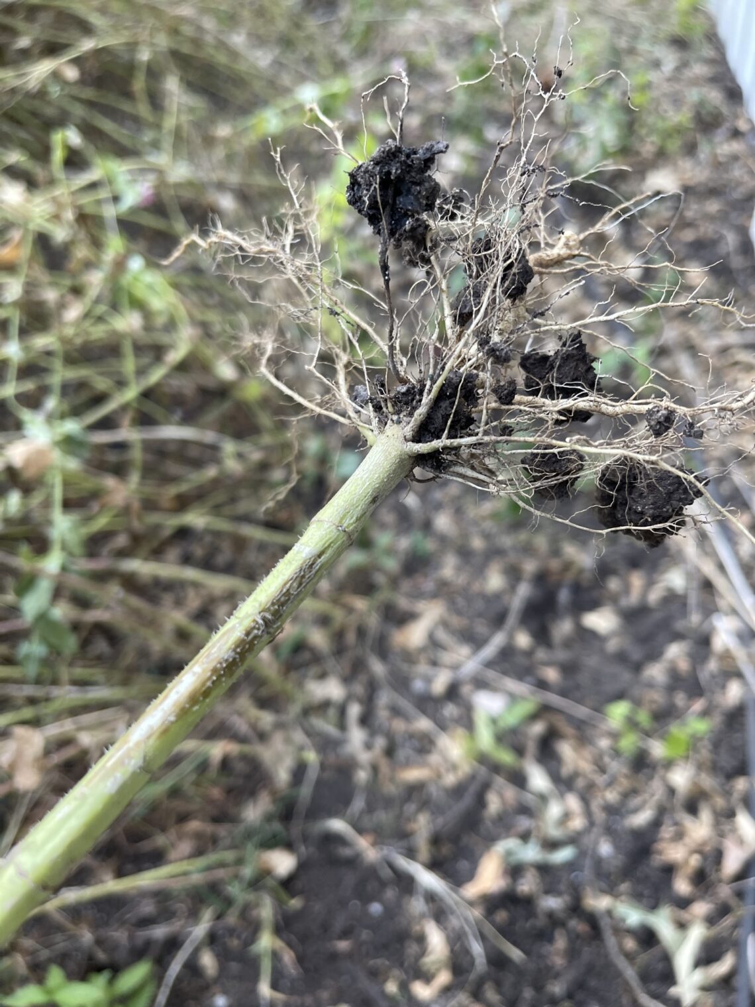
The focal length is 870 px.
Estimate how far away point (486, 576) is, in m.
0.646
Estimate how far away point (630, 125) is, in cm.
74.6
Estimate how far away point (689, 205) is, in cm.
70.6
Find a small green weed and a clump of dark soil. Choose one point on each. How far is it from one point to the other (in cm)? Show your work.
Small green weed: at (646, 724), depth ≈ 56.6 cm
Clump of dark soil: at (399, 195), depth ≈ 32.9 cm
Difference in the image plane ≈ 30.9 cm
Depth difference = 56.6 - 32.9 = 23.7 cm
Straight-line distance = sqrt(difference in the image plane^2 + depth difference^2) = sqrt(30.9^2 + 23.7^2) = 38.9 cm
